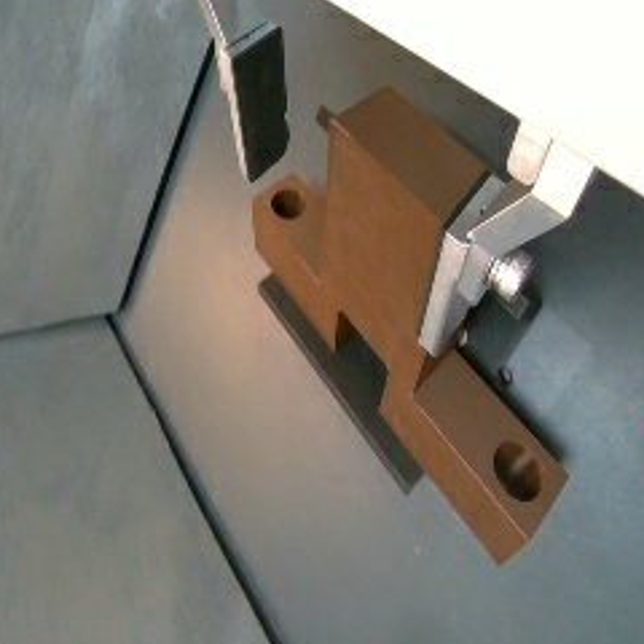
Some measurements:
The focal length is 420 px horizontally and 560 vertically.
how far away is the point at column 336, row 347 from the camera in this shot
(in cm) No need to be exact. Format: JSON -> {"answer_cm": 22}
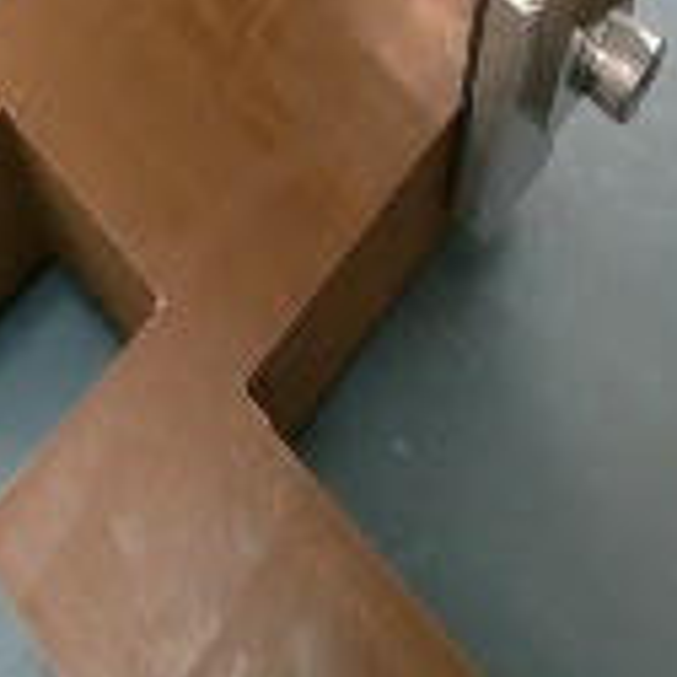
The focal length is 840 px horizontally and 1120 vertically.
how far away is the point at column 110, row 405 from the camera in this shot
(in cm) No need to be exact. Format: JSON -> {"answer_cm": 11}
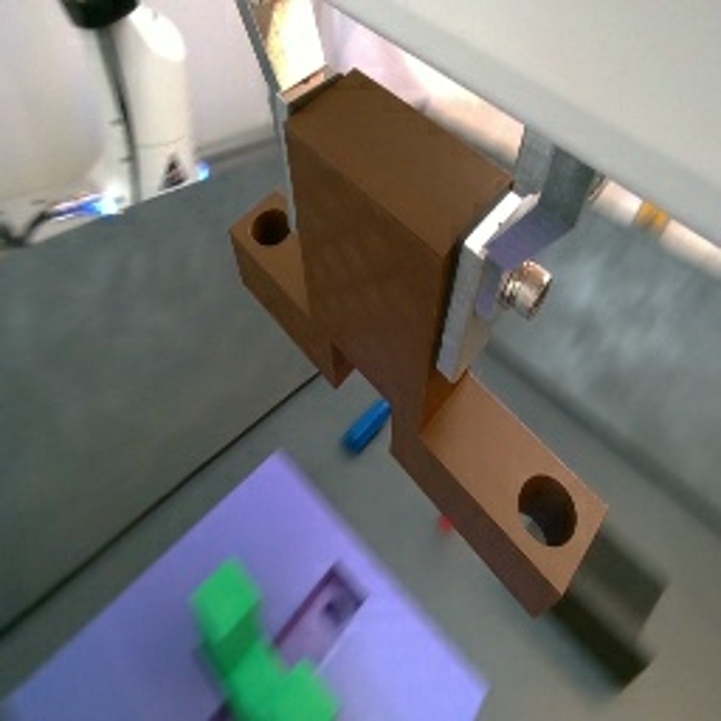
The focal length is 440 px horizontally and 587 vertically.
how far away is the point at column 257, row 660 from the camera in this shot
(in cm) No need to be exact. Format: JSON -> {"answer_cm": 30}
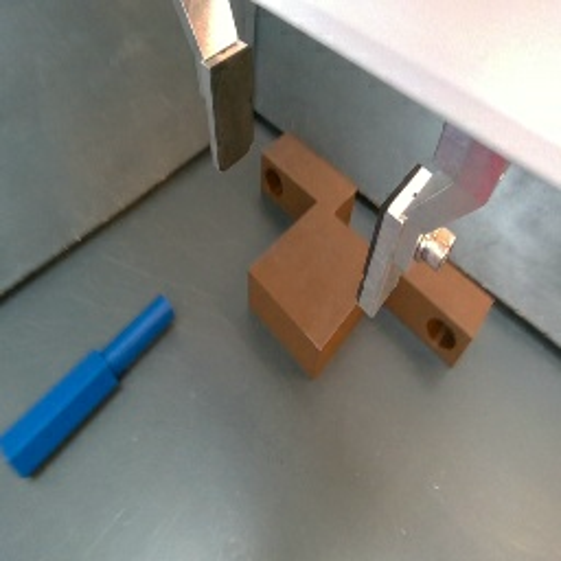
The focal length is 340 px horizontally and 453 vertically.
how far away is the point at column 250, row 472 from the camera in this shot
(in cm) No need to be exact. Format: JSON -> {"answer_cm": 19}
